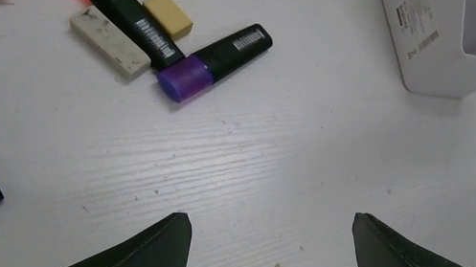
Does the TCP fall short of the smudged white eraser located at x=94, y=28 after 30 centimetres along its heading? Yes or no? No
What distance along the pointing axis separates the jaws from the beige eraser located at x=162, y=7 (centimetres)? About 19.4 centimetres
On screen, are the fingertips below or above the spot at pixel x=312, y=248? Above
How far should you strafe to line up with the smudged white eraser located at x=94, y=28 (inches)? 4.8 inches left
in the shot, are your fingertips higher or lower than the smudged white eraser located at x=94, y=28 Lower
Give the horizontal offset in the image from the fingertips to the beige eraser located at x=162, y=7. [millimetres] 85 millimetres left
